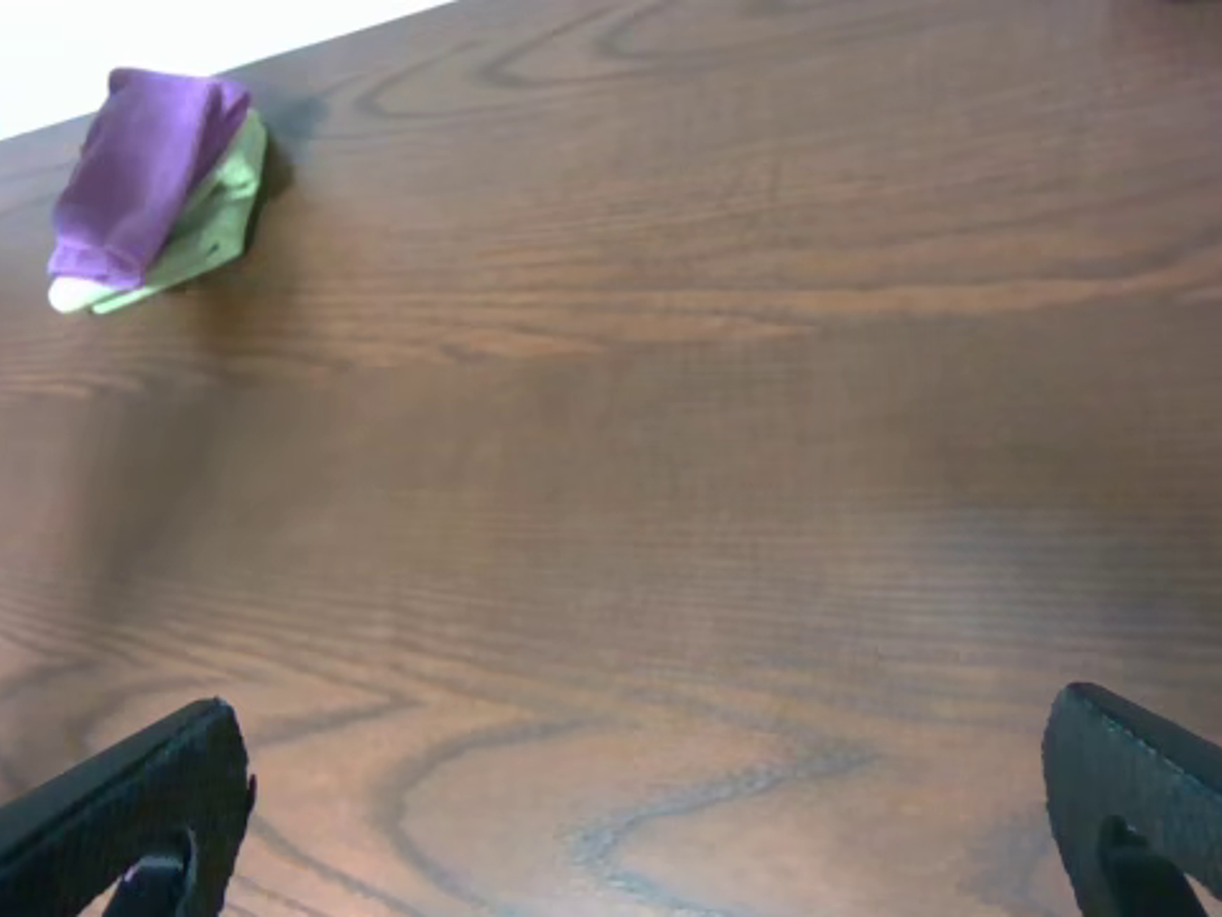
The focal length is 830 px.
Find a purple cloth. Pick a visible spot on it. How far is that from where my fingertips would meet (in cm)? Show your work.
Where the fingertips would meet: at (624, 758), depth ~ 9.5 cm
Purple cloth: at (166, 123), depth ~ 54.9 cm
Ahead = object depth - fingertip depth = 54.9 - 9.5 = 45.4 cm
Right of the fingertips ~ -30.8 cm
Down from the fingertips ~ -25.7 cm
Total distance = sqrt(ahead**2 + right**2 + down**2) = sqrt(45.4**2 + (-30.8)**2 + (-25.7)**2) = 60.6 cm
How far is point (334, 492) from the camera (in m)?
0.443
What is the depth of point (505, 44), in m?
0.583
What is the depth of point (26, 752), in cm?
44.4
